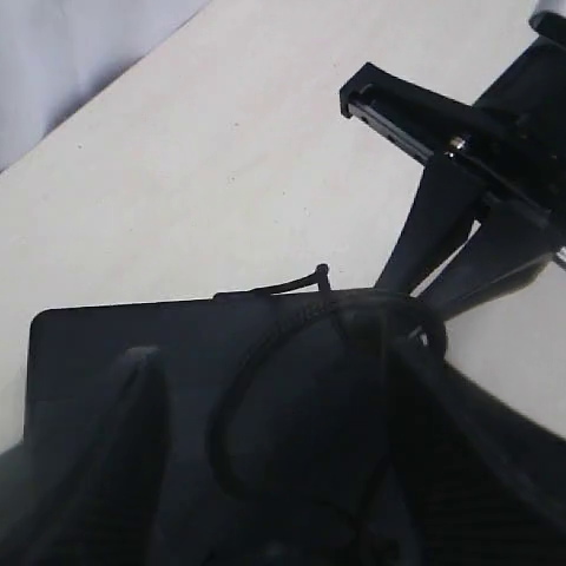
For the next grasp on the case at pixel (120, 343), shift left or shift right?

Left.

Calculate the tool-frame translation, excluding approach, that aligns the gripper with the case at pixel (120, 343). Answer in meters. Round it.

Left 0.10 meters, then down 0.11 meters.

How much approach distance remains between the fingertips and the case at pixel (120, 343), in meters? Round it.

About 0.23 meters.

